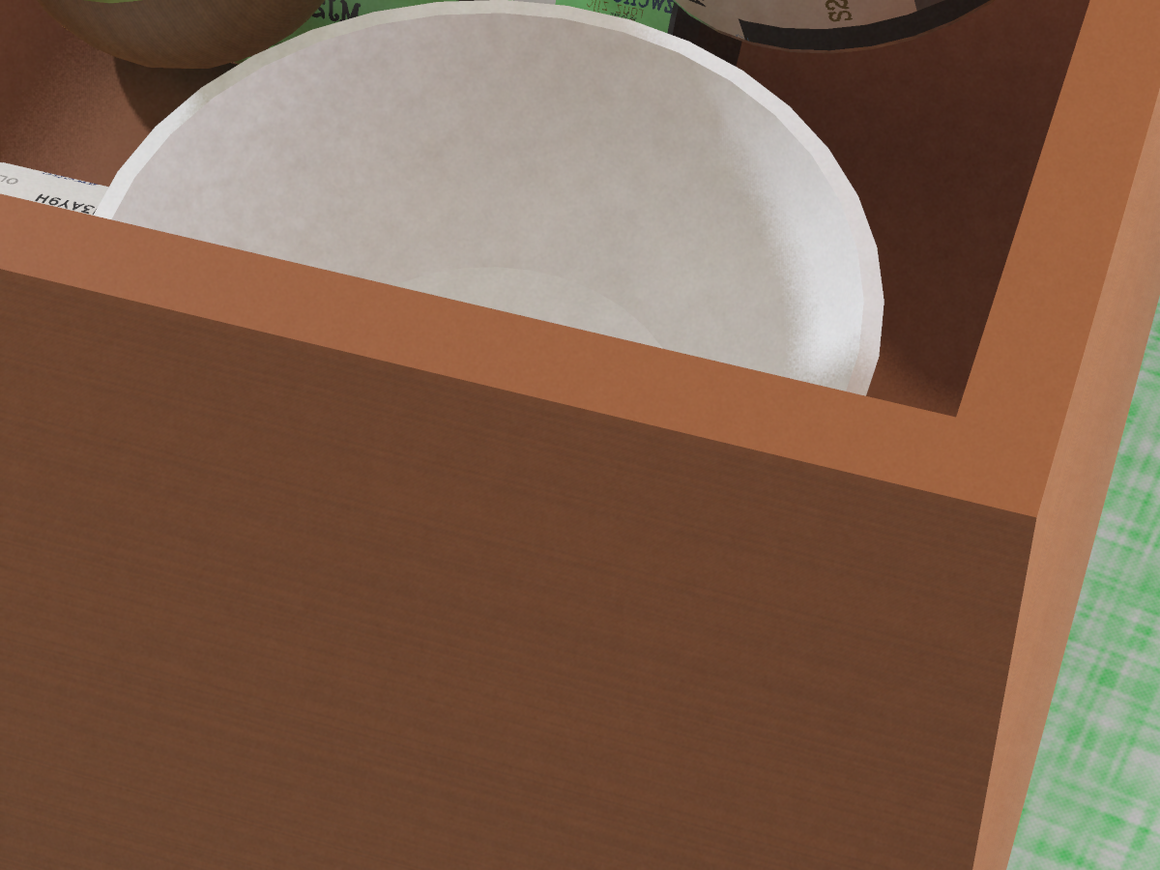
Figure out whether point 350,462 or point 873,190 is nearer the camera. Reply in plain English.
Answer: Closer: point 350,462
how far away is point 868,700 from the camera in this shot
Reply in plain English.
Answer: Point 868,700 sits about 0.313 meters away.
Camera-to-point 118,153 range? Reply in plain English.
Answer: Roughly 0.564 meters from the viewpoint.
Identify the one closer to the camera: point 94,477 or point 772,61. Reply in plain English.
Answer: Point 94,477 sits closer.
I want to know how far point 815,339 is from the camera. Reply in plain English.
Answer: 0.433 meters.
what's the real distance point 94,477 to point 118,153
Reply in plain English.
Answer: Approximately 0.246 meters.
